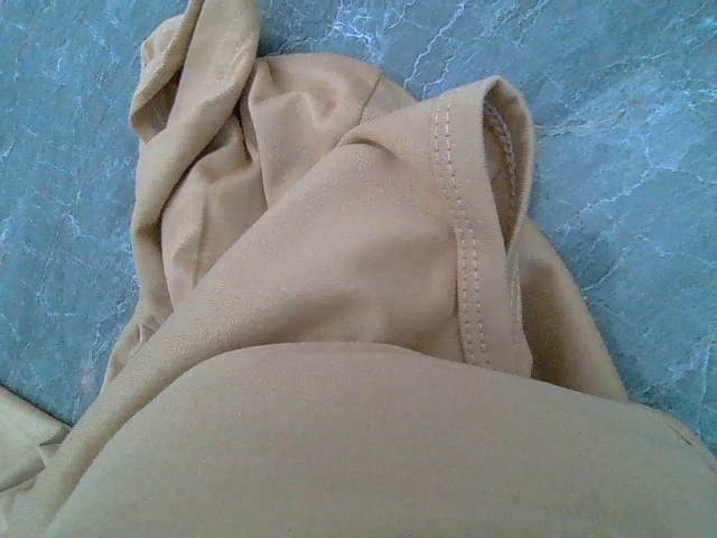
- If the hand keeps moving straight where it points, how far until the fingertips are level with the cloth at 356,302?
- Approximately 1.9cm
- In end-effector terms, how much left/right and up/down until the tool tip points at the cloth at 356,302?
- 0.2cm left, 2.0cm up
